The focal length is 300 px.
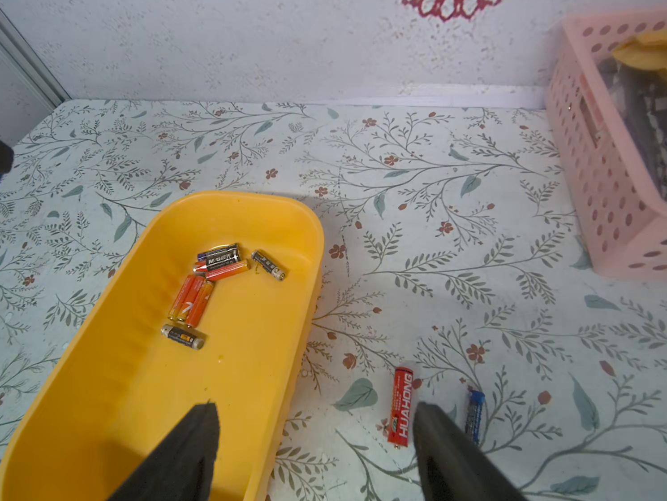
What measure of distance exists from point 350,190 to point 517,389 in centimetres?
22.9

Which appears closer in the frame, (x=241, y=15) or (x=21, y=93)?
(x=241, y=15)

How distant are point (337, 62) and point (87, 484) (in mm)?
503

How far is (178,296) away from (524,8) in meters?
0.47

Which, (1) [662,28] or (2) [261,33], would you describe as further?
(2) [261,33]

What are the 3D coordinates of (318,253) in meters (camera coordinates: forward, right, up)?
(0.226, -0.012, -0.002)

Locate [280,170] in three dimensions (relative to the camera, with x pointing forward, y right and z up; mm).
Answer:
(381, -69, 95)

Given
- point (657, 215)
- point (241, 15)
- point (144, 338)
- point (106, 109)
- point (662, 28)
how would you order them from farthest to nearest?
point (106, 109), point (241, 15), point (662, 28), point (144, 338), point (657, 215)

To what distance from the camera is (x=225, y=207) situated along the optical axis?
283mm

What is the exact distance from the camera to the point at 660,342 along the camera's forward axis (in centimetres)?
23.3

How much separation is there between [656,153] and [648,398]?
18.2cm

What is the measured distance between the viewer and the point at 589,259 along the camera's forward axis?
0.27 m

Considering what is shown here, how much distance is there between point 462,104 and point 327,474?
1.368ft

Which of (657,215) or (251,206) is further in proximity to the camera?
(251,206)

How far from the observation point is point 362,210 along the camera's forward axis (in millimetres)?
330

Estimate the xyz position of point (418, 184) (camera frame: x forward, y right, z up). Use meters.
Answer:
(0.341, 0.092, 0.069)

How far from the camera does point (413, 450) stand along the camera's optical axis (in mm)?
211

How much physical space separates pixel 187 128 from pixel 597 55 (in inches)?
20.60

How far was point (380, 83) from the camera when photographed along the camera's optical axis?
0.44m

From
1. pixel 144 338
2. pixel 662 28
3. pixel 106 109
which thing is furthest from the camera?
pixel 106 109

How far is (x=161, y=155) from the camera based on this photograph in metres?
0.43

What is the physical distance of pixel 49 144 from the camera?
0.48 metres

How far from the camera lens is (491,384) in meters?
0.23
